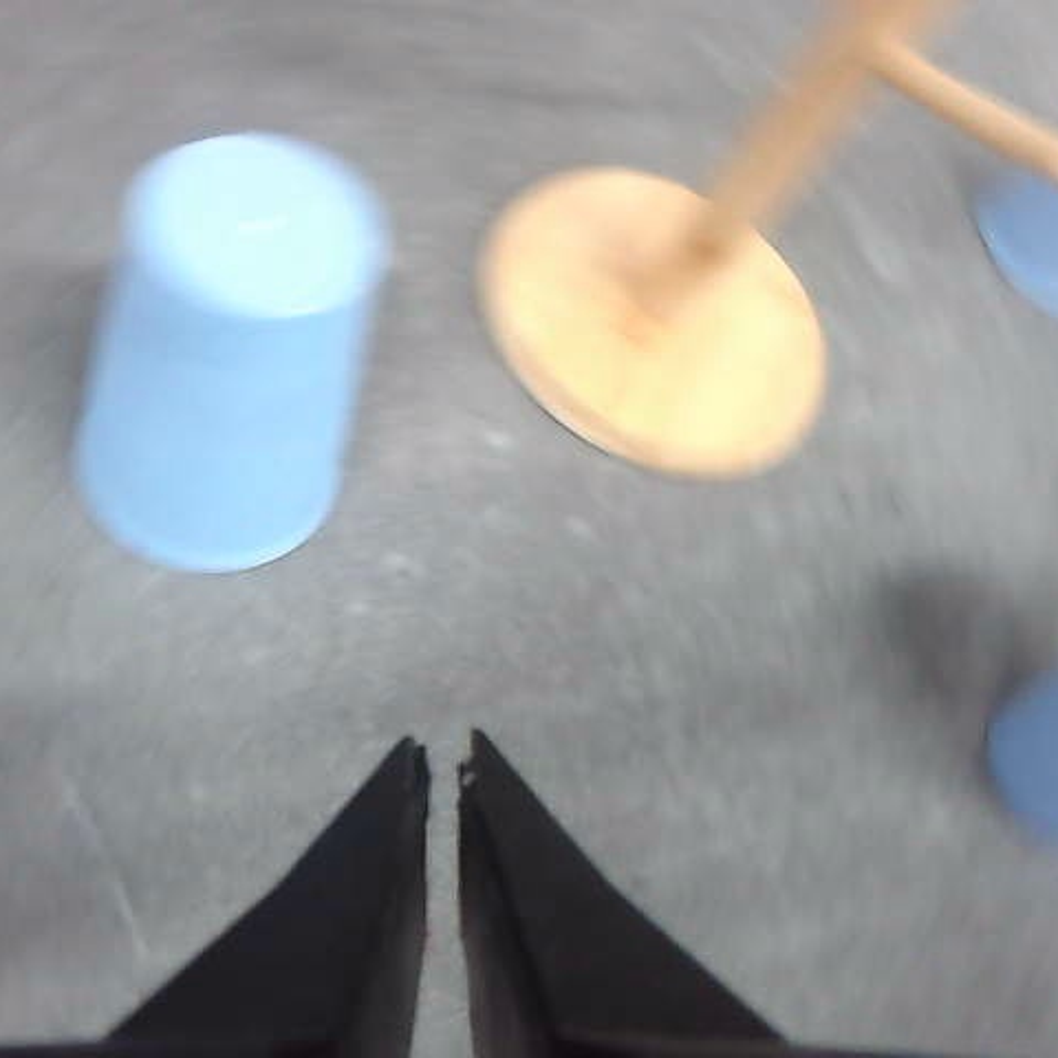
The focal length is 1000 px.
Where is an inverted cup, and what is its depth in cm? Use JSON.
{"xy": [228, 351], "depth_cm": 24.6}
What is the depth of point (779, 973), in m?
0.31
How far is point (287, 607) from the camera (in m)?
0.32
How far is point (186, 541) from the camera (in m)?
0.31
